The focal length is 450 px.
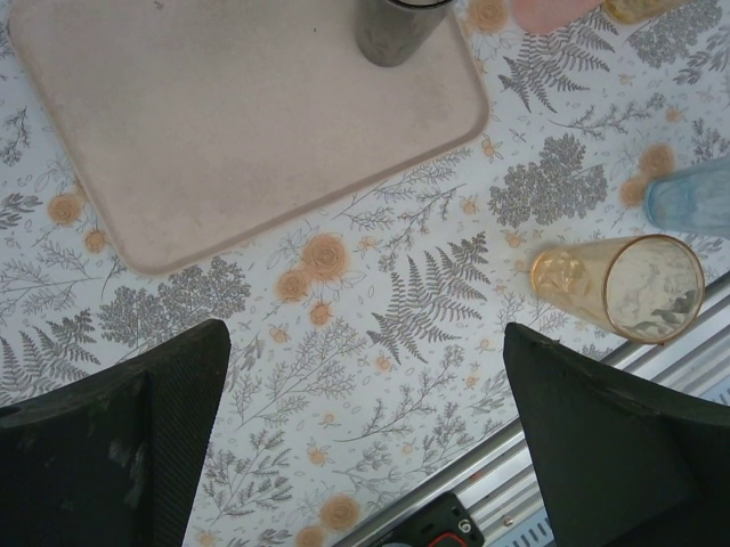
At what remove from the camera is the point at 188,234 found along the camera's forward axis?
0.421 meters

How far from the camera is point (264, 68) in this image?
1.366ft

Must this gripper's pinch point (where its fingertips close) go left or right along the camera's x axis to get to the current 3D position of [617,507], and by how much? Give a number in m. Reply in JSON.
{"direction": "right", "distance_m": 0.046}

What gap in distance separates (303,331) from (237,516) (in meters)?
0.203

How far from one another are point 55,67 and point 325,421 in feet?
1.359

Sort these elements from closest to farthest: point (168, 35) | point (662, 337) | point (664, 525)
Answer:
point (664, 525) → point (662, 337) → point (168, 35)

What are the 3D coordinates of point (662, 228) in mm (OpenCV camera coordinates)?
(318, -49, 467)

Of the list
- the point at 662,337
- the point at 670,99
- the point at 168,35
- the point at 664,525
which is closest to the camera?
the point at 664,525

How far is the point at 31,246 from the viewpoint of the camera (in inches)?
16.09

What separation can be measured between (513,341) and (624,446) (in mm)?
60

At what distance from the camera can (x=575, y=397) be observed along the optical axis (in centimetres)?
9.6

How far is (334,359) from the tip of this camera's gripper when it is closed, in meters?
0.308

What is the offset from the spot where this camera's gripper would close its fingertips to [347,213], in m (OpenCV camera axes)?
(-0.014, -0.078, 0.289)

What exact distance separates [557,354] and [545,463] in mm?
29

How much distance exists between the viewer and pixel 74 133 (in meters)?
0.402

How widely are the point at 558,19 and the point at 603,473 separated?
43.5 cm

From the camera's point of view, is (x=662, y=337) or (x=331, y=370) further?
(x=331, y=370)

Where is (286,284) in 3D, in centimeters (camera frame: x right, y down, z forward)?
(-7.2, 1.0, 43.8)

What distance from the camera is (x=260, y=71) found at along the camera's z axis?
0.416m

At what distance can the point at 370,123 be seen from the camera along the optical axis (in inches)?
16.96

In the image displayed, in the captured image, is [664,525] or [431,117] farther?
[431,117]

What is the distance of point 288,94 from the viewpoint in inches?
16.55

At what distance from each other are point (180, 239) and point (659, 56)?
0.522 m

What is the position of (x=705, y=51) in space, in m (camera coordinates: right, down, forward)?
(0.364, -0.235, 0.468)

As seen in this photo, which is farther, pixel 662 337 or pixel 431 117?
pixel 431 117

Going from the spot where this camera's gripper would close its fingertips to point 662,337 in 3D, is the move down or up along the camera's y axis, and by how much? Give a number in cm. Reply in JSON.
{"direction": "down", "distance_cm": 2.9}

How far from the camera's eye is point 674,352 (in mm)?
492
